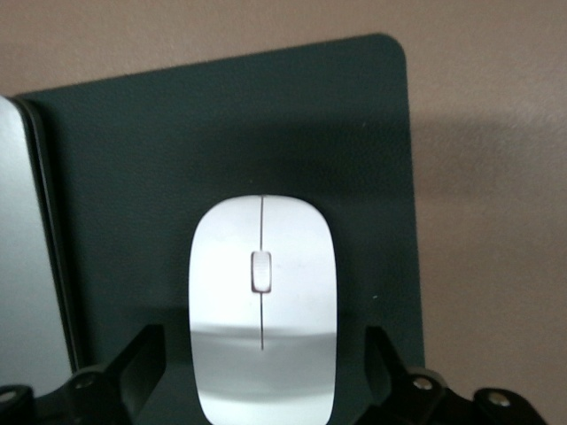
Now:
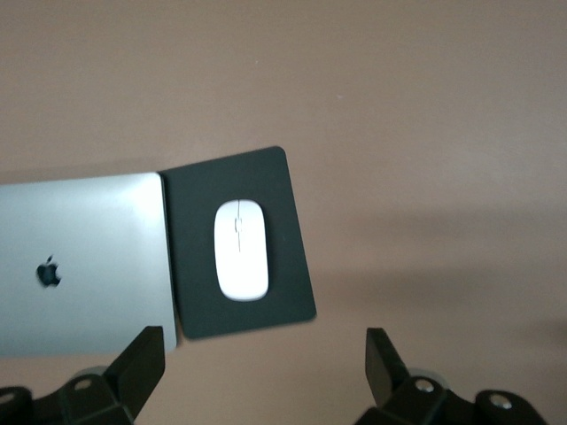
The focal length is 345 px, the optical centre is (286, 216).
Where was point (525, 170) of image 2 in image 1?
out of view
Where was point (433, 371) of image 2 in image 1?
out of view
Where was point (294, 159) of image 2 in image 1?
[433, 85]
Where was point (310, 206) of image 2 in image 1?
[458, 222]
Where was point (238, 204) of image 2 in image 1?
[262, 210]
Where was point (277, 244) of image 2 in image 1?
[358, 315]
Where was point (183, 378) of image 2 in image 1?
out of view
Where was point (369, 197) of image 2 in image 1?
out of view
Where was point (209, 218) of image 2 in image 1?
[178, 237]
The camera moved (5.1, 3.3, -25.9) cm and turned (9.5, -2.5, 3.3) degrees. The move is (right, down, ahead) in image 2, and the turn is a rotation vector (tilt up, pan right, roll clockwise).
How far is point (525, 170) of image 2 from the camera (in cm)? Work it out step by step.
Same point in image 1: out of view, so can't triangulate
Estimated depth ~ 38.1 cm
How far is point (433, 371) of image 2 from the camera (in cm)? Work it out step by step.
Same point in image 1: out of view, so can't triangulate
Estimated depth ~ 39.8 cm
